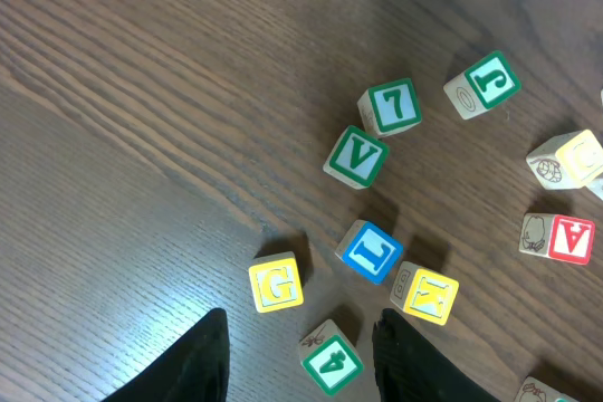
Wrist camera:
Input: How far forward of the tool tip is the yellow block near <433, 289>, along the tool axis? In inches, please. A rough figure will do. Just the number.
Output: 4
Input: How deep is the yellow cube near <275, 278> relative to the fingertips, in the gripper's pointing direction? In inches, please. A rough figure will do. Just the number.
Output: 4
Input: how far is the blue block near <374, 251> in front of gripper along the direction its pointing
In inches, please. A rough figure will do. Just the number.
Output: 5
Input: Which direction and how far sideways to align the fingertips with the blue block near <374, 251>? In inches, please. A rough figure will do.
Output: right: 2
